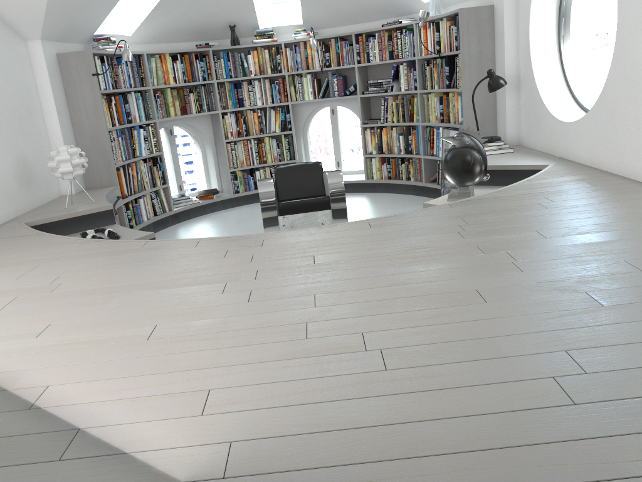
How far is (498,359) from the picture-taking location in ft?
5.34

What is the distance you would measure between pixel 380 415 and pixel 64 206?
4.28 m

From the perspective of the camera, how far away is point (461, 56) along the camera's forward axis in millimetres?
5562

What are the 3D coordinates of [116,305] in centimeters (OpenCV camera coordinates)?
(-88, 35, 240)

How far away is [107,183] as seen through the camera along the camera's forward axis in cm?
580

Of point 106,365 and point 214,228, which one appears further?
point 214,228

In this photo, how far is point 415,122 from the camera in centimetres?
675

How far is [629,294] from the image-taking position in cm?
196

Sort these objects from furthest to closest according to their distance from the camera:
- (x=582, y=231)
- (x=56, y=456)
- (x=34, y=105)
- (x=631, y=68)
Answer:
(x=34, y=105) > (x=631, y=68) > (x=582, y=231) > (x=56, y=456)

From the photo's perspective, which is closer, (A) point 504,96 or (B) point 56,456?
(B) point 56,456

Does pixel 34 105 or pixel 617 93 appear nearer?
pixel 617 93

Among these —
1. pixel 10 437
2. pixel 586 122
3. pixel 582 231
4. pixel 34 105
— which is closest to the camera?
pixel 10 437

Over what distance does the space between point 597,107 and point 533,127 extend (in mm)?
1202

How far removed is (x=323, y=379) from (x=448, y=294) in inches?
28.4

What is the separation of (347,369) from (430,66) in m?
5.30

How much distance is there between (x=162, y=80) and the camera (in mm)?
6610

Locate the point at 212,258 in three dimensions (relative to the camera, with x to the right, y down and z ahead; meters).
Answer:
(-0.57, 0.18, 2.91)

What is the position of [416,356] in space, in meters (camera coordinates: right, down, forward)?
(0.29, 0.40, 1.70)

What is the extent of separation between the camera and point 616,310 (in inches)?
72.8

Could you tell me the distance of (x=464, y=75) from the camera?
18.4 feet

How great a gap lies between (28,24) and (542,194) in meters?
4.51

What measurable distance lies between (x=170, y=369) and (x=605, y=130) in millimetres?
3431

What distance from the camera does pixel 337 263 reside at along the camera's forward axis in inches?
103
